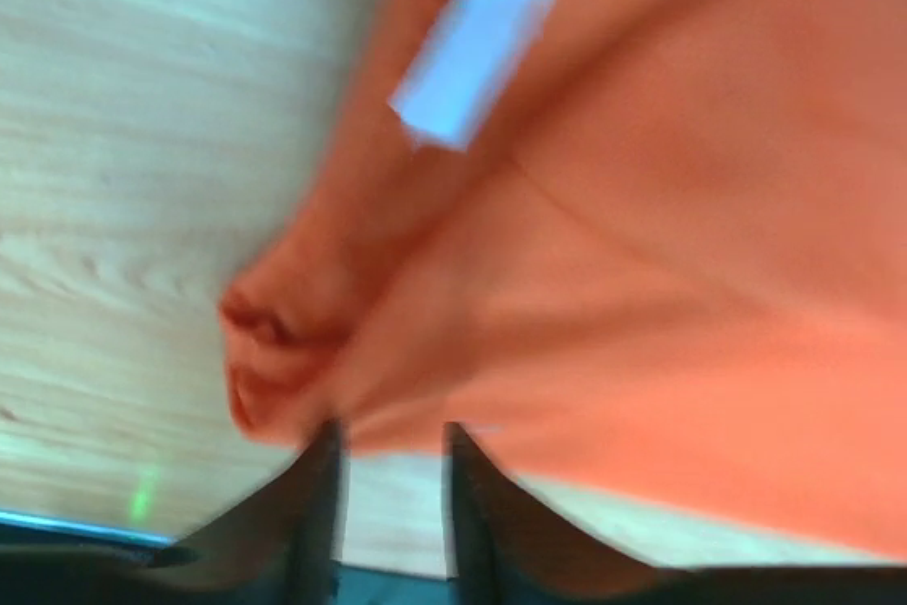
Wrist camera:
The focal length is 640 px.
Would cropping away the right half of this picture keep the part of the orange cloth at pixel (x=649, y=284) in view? No
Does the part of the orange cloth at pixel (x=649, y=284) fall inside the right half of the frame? Yes
